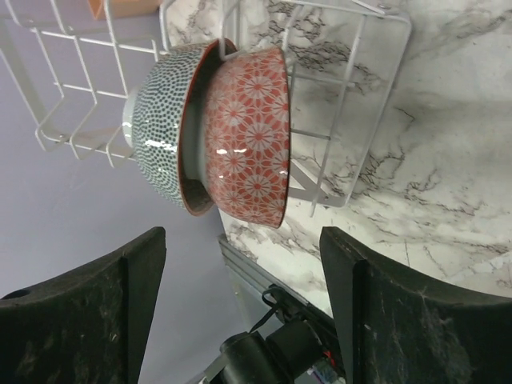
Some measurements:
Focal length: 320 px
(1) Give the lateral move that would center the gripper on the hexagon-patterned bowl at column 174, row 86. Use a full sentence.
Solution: Laterally, the hexagon-patterned bowl at column 174, row 86 lies away from the gripper tips by 0.03m to the left.
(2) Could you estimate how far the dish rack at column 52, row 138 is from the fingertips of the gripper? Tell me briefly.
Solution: Distance from the fingertips to the dish rack: 0.28m.
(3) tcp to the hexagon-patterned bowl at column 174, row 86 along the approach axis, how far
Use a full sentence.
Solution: Only counting the approach direction, the hexagon-patterned bowl at column 174, row 86 is forward of the fingertip plane by 0.07m.
